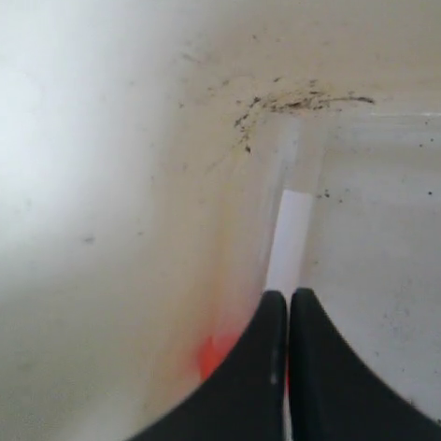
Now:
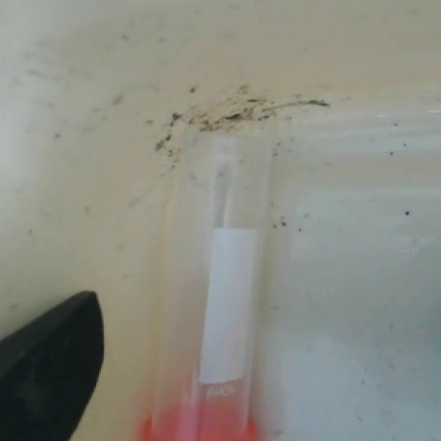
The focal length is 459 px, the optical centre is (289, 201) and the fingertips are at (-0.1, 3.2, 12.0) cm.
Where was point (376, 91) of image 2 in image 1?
[413, 95]
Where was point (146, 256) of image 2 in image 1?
[215, 211]
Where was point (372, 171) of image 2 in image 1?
[403, 158]
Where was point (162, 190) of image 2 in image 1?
[230, 159]
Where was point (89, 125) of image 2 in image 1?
[202, 100]
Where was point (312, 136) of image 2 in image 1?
[356, 127]
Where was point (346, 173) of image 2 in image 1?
[382, 158]
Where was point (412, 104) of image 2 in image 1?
out of view
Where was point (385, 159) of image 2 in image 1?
[415, 150]
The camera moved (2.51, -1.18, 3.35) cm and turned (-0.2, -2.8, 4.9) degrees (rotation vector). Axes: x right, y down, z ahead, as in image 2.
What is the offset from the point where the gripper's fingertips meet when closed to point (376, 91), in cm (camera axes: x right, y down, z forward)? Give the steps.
In image 1: (413, 95)
Lens distortion: small
Without the rotation = (413, 95) rotated by (0.2, 2.8, -4.9) degrees = (428, 80)
Parallax in x = 428 - 376 = 52 px
Pixels from centre = 428 - 289 = 139 px
Depth = (focal length × move right - pixels from centre × move ahead) / parallax = (459 × 2.51 - 139 × 3.35) / 52 = (1152.09 - 465.65) / 52 = 686.44 / 52 = 13.2 cm
Right of the camera = (x - centre x) × depth / focal length = (376 - 289) × 13.2 / 459 = 2.5 cm
Down from the camera = (y - centre y) × depth / focal length = (91 - 201) × 13.2 / 459 = -3.2 cm
Offset = (right, down, depth) - fingertips = (2.5, -3.2, 13.2) - (-0.1, 3.2, 12.0) = (2.6, -6.4, 1.2) cm
Would the fingertips close on that exact spot? no
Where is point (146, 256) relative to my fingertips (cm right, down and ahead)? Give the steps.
In image 1: (215, 211)
Lens distortion: small
Without the rotation = (215, 211) rotated by (0.2, 2.8, -4.9) degrees = (239, 215)
Parallax in x = 239 - 146 = 93 px
Pixels from centre = 239 - 289 = -50 px
Depth = (focal length × move right - pixels from centre × move ahead) / parallax = (459 × 2.51 - (-50) × 3.35) / 93 = (1152.09 - (-167.5)) / 93 = 1319.59 / 93 = 14.2 cm
Right of the camera = (x - centre x) × depth / focal length = (146 - 289) × 14.2 / 459 = -4.4 cm
Down from the camera = (y - centre y) × depth / focal length = (256 - 201) × 14.2 / 459 = 1.7 cm
Offset = (right, down, depth) - fingertips = (-4.4, 1.7, 14.2) - (-0.1, 3.2, 12.0) = (-4.3, -1.5, 2.2) cm
Would the fingertips close on that exact spot? no
